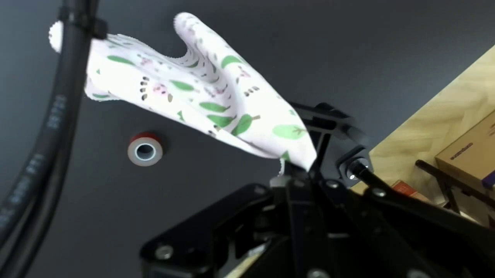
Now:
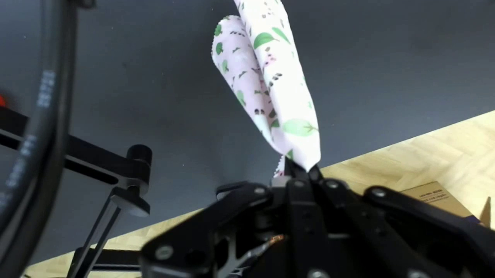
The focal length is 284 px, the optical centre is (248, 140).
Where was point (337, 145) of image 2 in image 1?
[428, 79]
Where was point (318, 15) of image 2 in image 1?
out of view
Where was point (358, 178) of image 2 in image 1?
[420, 133]
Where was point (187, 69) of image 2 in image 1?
[290, 55]
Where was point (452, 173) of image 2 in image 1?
out of view
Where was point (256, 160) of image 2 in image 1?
[363, 120]
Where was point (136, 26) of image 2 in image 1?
[244, 33]
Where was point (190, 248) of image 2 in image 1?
on the gripper
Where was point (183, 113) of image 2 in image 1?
[294, 97]
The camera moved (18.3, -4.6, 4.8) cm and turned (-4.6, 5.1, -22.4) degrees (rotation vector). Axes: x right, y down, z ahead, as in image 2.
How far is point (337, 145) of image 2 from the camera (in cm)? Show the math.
Same point in image 1: (428, 79)
Lens distortion: small
With the camera's turn undone = (428, 79) rotated by (4.6, -5.1, 22.4) degrees = (410, 125)
Shift in x = 410 - 337 = 73 px
Pixels from centre = 410 - 248 = 162 px
Depth = (focal length * move right - pixels from centre * move ahead) / shift = (284 * 18.3 - 162 * 4.8) / 73 = (5197.2 - 777.6) / 73 = 4419.6 / 73 = 60.5 cm
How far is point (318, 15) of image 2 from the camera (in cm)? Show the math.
Same point in image 1: out of view, so can't triangulate
Depth by eye ~ 43.7 cm
